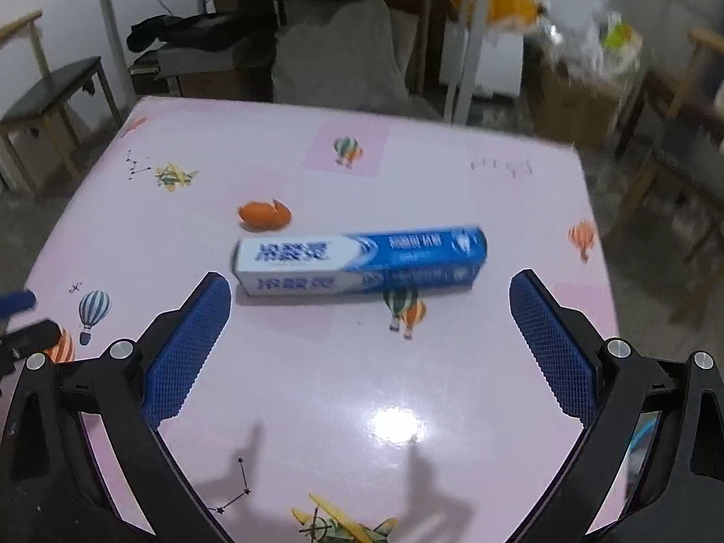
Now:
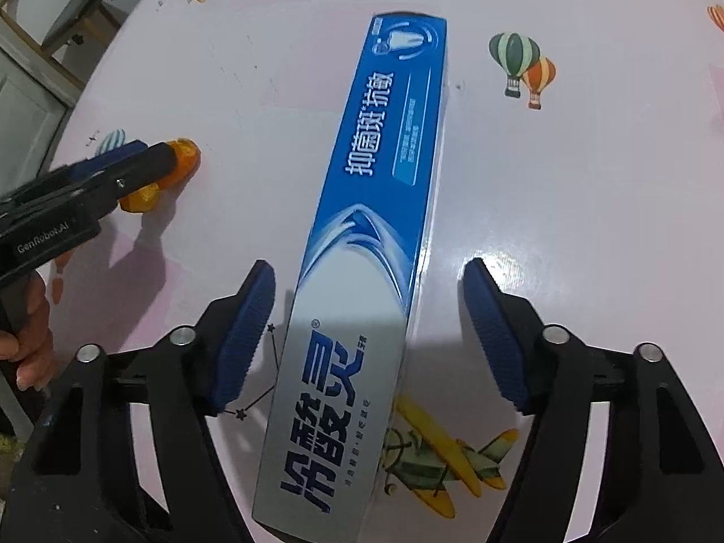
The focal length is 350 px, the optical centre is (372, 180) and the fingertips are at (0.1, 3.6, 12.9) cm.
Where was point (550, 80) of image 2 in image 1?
[421, 318]
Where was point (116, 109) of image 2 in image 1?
[93, 267]
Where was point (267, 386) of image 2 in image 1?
[237, 493]
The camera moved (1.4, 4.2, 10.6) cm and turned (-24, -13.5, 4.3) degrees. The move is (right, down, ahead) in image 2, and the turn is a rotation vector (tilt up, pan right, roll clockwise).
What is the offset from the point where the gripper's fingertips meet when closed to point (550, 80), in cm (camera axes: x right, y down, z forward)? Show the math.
Same point in image 1: (421, 318)
Lens distortion: too large to triangulate
Depth ≈ 15.8 cm
Right of the camera ≈ 9.2 cm
Down from the camera ≈ -5.2 cm
From the fingertips = (right, down, depth) - fingertips = (9.2, -5.2, 15.8) - (0.1, 3.6, 12.9) = (9.1, -8.8, 2.9) cm
Between the fingers? no
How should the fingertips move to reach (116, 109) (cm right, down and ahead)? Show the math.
Same point in image 1: (93, 267)
Lens distortion: too large to triangulate
Depth ≈ 23.9 cm
Right of the camera ≈ -22.2 cm
Down from the camera ≈ -6.2 cm
From the fingertips = (right, down, depth) - fingertips = (-22.2, -6.2, 23.9) - (0.1, 3.6, 12.9) = (-22.3, -9.8, 11.0) cm
Between the fingers? no
